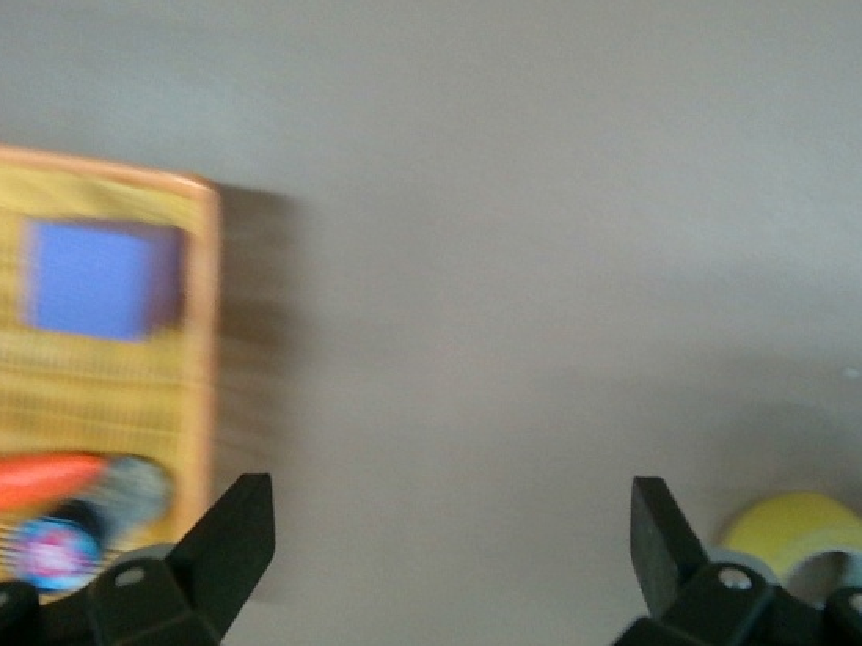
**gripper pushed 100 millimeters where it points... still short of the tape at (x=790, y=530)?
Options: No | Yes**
Yes

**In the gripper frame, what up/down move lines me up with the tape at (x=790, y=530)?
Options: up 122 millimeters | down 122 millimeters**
down 122 millimeters

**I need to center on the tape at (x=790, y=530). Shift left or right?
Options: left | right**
right

